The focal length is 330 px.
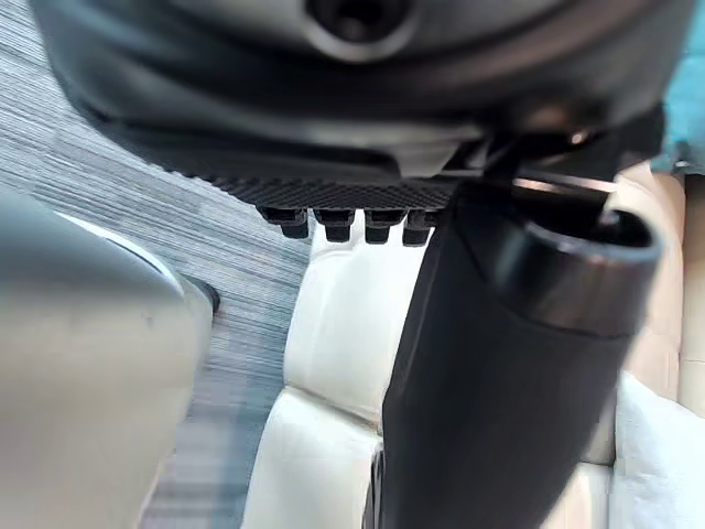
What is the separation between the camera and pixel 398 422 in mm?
68

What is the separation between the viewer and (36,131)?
438 mm

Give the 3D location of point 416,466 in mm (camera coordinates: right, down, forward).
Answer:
(10, 36, 64)

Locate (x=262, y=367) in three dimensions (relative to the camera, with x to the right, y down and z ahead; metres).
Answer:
(-0.195, 0.161, 0.618)

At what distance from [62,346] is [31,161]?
0.456 metres

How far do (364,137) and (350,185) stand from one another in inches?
0.73

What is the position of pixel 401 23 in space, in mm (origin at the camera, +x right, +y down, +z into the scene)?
(4, -29, 37)

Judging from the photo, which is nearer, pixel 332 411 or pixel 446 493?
pixel 446 493

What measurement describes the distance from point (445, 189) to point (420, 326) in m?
0.026

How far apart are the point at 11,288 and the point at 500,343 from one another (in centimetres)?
19.3

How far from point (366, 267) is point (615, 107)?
1.215 ft

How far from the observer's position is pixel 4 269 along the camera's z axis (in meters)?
0.136

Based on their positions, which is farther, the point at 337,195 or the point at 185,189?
the point at 185,189

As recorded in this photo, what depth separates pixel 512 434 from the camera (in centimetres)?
5.2

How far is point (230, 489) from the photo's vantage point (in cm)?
58.2

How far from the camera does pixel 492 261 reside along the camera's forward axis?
48 millimetres

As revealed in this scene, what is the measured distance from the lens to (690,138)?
1.806 feet

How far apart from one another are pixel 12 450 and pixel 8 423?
13 mm

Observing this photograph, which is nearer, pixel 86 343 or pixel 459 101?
pixel 459 101

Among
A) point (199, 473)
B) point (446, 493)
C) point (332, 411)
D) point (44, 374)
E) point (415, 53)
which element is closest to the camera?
point (415, 53)

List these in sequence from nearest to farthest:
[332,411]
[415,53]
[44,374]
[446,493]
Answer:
[415,53], [446,493], [44,374], [332,411]

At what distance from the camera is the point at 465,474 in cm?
5.8

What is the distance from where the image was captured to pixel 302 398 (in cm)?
46.3
